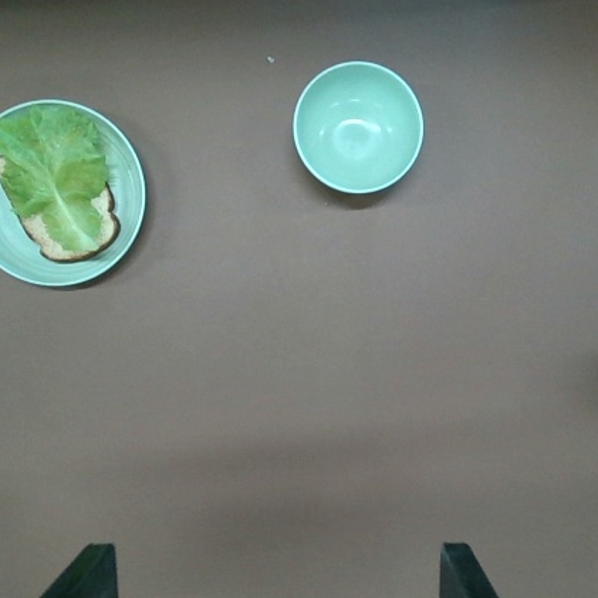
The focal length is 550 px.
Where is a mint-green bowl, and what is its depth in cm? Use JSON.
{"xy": [358, 117], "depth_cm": 60.4}
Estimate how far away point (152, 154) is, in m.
0.615
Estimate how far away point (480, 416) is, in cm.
64.1
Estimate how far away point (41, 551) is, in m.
0.641
